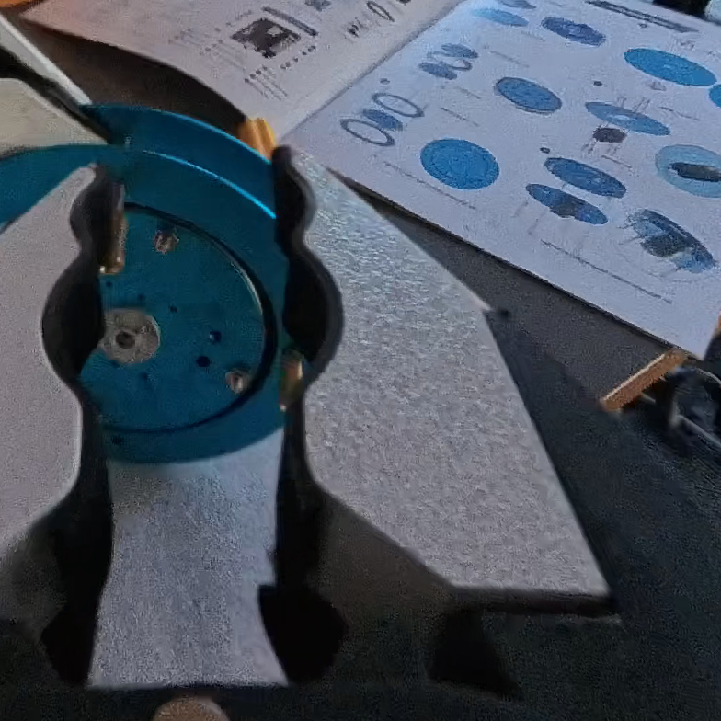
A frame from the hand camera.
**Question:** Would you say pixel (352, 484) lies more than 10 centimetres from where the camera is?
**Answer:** no

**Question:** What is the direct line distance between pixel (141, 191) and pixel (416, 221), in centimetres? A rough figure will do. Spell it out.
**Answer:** twenty-one centimetres

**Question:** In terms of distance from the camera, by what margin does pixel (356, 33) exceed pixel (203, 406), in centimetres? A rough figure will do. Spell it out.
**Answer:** twenty-one centimetres

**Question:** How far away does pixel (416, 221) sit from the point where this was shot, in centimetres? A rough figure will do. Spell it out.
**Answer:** thirty-six centimetres

